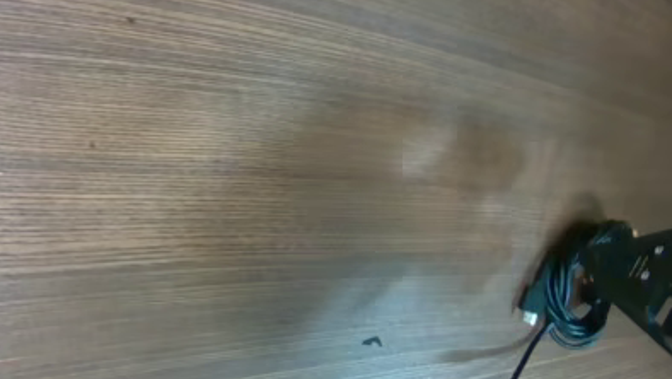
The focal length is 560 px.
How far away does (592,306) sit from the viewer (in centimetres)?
53.9

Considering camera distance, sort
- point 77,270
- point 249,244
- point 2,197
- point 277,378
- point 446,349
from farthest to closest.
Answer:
point 446,349 → point 277,378 → point 249,244 → point 77,270 → point 2,197

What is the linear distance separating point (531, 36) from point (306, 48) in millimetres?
217

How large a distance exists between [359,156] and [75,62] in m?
0.182

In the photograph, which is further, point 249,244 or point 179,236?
point 249,244

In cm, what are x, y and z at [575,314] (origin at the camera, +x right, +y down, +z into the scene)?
(23.4, 12.2, 52.5)

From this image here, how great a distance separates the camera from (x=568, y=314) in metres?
0.519

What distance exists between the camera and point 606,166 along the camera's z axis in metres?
0.553

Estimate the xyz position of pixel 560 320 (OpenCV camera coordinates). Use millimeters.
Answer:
(215, 125, 517)

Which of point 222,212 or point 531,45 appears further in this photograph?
point 531,45

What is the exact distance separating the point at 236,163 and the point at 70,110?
9.3 cm

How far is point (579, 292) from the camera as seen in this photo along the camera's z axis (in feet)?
1.730

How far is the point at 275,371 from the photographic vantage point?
369mm

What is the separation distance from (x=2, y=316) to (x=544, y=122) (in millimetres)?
432

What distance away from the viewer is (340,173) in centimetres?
37.9

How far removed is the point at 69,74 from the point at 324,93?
151 millimetres

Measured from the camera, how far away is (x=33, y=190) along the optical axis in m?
0.279

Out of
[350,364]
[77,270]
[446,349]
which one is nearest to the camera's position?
[77,270]

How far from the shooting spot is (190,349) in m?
0.334

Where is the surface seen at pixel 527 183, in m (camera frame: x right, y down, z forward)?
(0.171, -0.005, 0.490)

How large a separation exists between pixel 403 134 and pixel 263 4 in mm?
134

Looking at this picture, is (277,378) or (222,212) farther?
(277,378)

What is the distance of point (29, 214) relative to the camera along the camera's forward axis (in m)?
0.280
